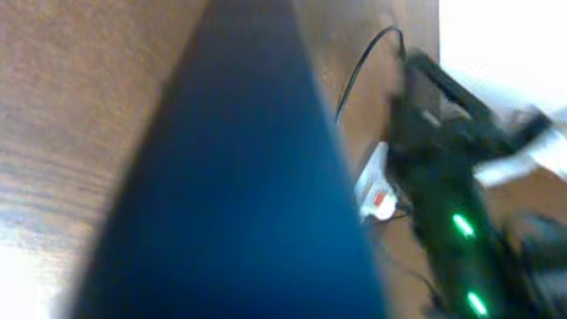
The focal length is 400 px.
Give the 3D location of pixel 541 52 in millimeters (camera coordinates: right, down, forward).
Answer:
(347, -144, 567)

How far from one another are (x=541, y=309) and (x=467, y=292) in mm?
46

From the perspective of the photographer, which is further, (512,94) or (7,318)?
(512,94)

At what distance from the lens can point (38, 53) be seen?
160mm

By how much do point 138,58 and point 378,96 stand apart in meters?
0.365

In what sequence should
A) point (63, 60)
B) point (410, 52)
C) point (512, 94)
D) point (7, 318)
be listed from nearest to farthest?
point (63, 60)
point (7, 318)
point (410, 52)
point (512, 94)

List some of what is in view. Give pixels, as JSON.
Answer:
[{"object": "phone", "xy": [240, 217]}]

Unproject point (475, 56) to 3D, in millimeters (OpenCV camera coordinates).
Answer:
(299, -162, 653)

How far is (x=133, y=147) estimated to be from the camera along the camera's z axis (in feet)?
0.729

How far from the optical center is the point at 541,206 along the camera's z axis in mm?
876

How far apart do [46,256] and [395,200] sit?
1.535 ft

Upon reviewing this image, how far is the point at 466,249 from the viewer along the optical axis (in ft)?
1.007

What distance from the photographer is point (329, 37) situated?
35.5 cm

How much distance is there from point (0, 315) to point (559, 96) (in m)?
0.746

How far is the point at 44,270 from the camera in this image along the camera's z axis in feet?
0.668

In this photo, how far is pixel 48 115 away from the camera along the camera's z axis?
6.84 inches

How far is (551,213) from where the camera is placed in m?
0.863

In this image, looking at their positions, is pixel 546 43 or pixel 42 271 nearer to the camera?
pixel 42 271
